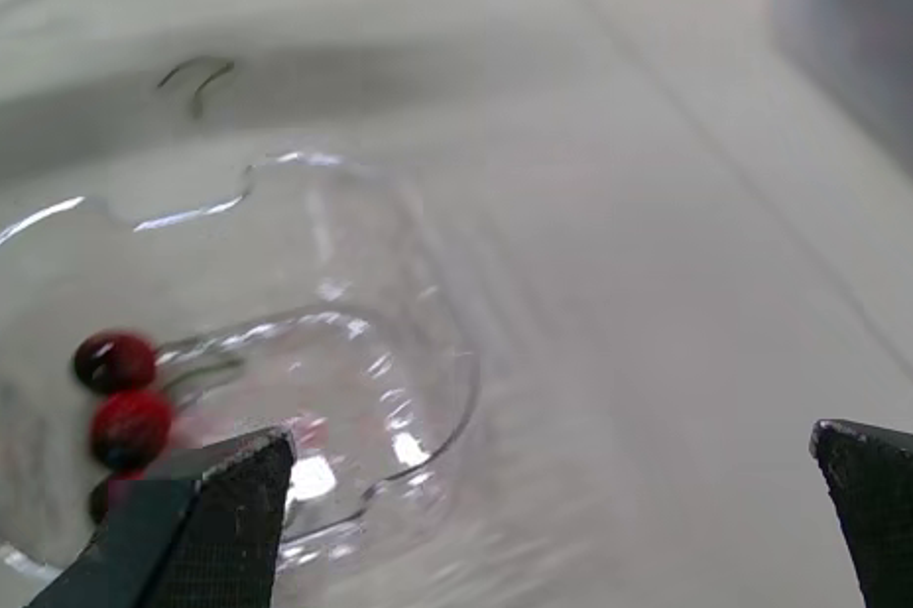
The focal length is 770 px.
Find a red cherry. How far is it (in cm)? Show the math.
Location: (117, 361)
Endpoints: (114, 331), (114, 392)
Size in the image = 392 − 331 = 61 px
Actual size ≈ 2.5 cm
Distance from the camera = focal length × actual size / size in the image = 770 × 2.5 / 61 = 31.6 cm
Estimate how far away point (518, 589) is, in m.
0.281
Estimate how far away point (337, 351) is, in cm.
33.8
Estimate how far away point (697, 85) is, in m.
0.465
